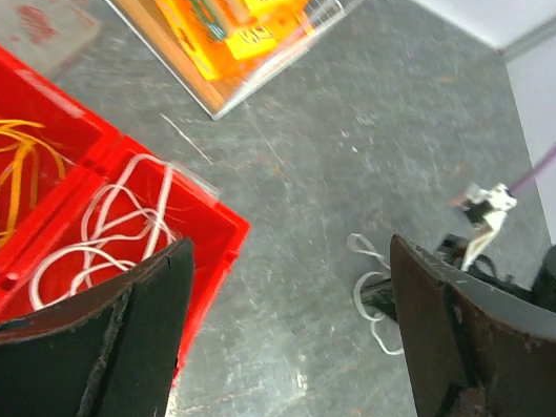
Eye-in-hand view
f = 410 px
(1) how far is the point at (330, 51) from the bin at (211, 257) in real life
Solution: About 37.8 cm apart.
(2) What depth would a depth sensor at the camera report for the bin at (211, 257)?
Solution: It's 33.3 cm away.
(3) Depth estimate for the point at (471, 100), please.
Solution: Close to 75.8 cm.
